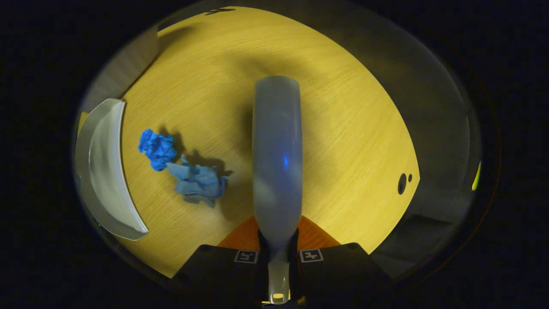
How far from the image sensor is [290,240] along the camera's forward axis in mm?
84

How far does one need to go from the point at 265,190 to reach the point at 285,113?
0.06 meters

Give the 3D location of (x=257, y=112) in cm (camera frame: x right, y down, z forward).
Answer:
(-1.2, -3.4, 8.4)

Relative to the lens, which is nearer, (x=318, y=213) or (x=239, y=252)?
(x=239, y=252)

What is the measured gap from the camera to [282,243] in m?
0.08

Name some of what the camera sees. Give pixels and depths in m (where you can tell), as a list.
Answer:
- bright blue wad (157, 149)
- dustpan (105, 171)
- broom (277, 159): 0.081 m
- paler blue wad (198, 183)

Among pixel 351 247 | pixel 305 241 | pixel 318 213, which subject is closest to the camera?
pixel 351 247

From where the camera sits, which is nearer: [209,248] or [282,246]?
[209,248]

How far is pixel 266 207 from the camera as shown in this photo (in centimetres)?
8.5

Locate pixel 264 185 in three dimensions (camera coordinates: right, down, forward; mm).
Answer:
(-7, 19, 83)

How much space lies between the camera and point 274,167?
81 millimetres

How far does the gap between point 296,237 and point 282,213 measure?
0.081 feet

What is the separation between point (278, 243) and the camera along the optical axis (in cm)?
8.3

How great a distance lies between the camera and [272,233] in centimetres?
8.4

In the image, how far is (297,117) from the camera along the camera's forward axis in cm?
8.5

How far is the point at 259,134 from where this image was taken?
0.08 meters

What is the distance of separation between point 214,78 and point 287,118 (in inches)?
4.02

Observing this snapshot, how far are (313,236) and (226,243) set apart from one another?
6.1 cm
